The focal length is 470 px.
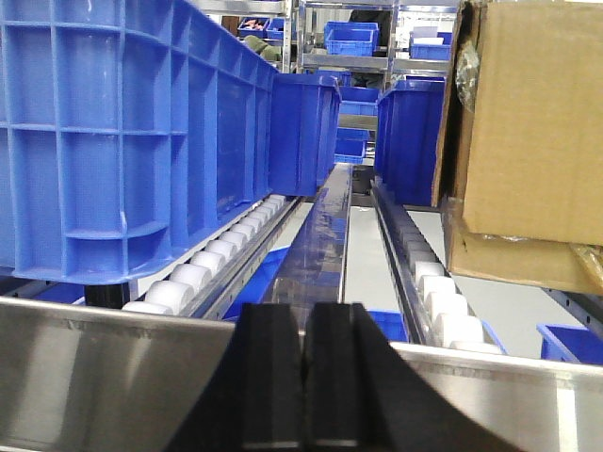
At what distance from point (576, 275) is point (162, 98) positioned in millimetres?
300

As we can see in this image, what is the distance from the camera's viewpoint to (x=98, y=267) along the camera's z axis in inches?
10.03

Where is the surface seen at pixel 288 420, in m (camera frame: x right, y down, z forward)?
(-0.002, 0.032, 0.072)

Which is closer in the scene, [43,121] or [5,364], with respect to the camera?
[5,364]

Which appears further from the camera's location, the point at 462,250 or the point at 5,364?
the point at 462,250

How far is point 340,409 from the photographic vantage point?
0.08 meters

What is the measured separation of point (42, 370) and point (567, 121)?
12.78 inches

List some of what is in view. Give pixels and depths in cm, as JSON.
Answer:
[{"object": "steel rail", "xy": [105, 368], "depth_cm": 19.6}, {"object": "cardboard box", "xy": [528, 132], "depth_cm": 31.2}]

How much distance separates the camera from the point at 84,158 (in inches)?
9.59

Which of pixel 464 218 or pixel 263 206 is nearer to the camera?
pixel 464 218

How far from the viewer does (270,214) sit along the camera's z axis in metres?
0.57

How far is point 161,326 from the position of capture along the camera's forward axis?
21.2 centimetres

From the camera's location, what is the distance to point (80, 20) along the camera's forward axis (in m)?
0.23

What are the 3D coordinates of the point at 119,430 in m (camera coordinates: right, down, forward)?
(-0.083, 0.099, 0.211)

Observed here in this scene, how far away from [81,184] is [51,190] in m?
0.01

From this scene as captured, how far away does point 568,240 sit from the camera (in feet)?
1.03

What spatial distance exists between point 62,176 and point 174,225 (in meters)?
0.08

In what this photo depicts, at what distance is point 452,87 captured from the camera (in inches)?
14.63
